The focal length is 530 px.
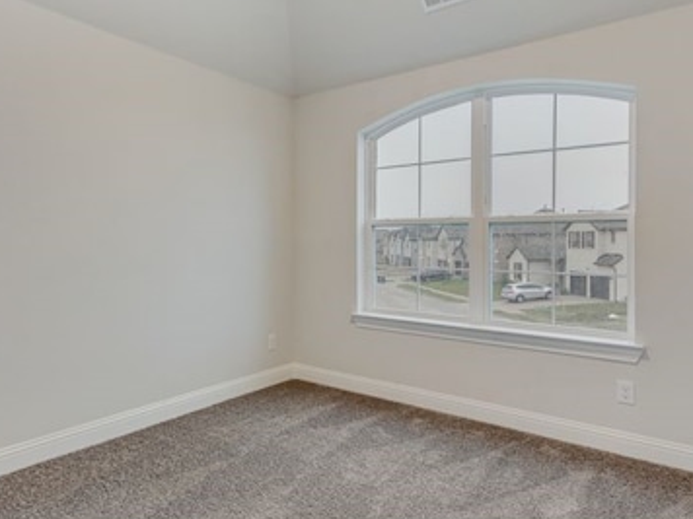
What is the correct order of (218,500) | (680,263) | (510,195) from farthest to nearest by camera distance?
(510,195) > (680,263) > (218,500)

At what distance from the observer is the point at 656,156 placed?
2753 mm

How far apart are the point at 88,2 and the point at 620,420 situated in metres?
3.42

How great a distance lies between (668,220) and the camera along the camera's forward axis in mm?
2742

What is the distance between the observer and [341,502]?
7.42 ft

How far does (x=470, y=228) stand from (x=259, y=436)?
1.77 metres

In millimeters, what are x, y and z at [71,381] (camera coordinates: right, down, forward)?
(-1430, 632, 2581)

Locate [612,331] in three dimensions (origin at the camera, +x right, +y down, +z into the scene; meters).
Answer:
(1.38, 0.38, 3.00)

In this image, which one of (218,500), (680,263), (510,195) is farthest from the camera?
(510,195)

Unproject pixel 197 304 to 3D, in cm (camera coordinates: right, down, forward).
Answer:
(-97, 28, 328)

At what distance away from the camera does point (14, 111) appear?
89.6 inches

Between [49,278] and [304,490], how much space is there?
5.21 ft

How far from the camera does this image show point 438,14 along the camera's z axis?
299 cm

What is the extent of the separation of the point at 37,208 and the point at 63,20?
0.96 meters

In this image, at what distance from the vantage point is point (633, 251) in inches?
113

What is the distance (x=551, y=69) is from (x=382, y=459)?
7.43 ft

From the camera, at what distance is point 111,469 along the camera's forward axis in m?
2.42

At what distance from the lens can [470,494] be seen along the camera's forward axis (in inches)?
94.2

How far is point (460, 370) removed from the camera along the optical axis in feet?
11.0

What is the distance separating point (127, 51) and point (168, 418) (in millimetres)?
2145

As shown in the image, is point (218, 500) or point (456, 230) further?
point (456, 230)

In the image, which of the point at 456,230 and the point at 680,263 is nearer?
the point at 680,263

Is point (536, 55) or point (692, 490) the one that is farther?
point (536, 55)
